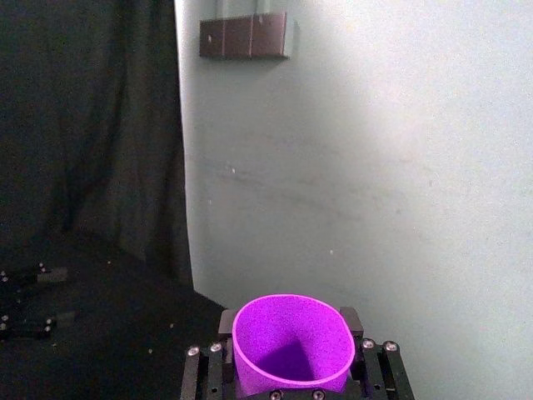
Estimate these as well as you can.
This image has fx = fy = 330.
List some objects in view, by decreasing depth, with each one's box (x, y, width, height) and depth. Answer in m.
black curtain: [0, 0, 192, 285], 0.851 m
brown wall switch: [199, 20, 25, 38], 0.842 m
brown wall switch: [223, 16, 29, 42], 0.797 m
brown wall switch: [252, 12, 34, 46], 0.747 m

